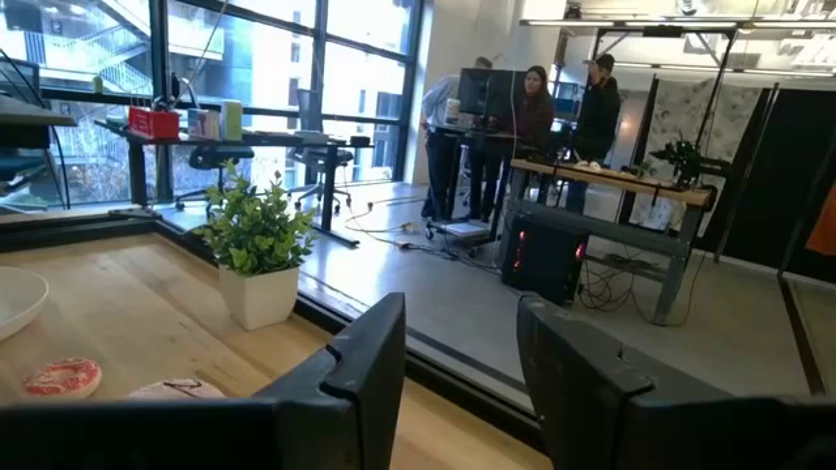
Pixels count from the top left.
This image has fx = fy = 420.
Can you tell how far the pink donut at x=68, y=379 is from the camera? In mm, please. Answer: 325 mm
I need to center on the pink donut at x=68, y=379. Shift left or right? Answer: left
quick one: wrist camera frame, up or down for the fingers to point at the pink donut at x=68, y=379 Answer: down
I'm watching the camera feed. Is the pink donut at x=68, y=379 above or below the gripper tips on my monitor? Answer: below
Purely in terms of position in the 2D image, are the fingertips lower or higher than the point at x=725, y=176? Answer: lower
